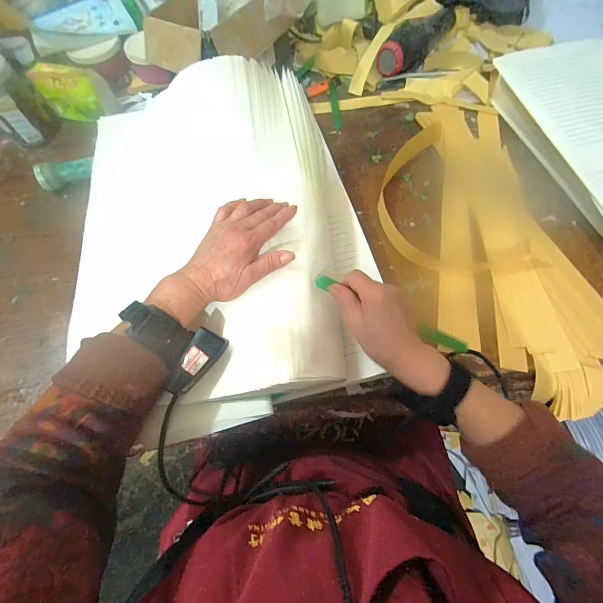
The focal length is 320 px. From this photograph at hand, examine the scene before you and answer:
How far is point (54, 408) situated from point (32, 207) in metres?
0.536

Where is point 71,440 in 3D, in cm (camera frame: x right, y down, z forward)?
(-17.7, 10.7, 24.3)

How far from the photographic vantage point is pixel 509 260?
493mm

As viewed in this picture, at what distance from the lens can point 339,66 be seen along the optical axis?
0.683m

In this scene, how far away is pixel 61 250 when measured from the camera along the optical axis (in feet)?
1.798

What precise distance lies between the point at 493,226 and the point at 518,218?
0.133 ft

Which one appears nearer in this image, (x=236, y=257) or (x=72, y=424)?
(x=72, y=424)

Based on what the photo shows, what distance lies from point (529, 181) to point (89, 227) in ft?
2.455

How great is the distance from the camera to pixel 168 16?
0.575 meters

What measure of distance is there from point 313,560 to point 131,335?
234 mm

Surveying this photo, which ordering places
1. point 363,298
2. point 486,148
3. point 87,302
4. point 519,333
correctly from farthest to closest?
point 486,148 → point 519,333 → point 87,302 → point 363,298

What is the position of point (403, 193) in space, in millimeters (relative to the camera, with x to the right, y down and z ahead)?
(183, -195, 569)

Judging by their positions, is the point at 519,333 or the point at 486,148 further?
the point at 486,148

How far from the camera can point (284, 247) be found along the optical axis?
0.367 meters

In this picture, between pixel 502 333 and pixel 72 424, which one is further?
pixel 502 333

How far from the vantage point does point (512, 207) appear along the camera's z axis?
0.534 m

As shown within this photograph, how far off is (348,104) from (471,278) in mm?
469

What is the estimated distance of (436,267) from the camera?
0.502 meters

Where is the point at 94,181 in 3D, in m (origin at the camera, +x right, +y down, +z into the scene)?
(-0.311, -0.180, 0.474)

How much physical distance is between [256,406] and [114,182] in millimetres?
398

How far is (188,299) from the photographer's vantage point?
1.054ft

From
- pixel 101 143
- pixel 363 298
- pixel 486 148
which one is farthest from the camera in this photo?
pixel 486 148

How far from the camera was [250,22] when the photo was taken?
0.545m
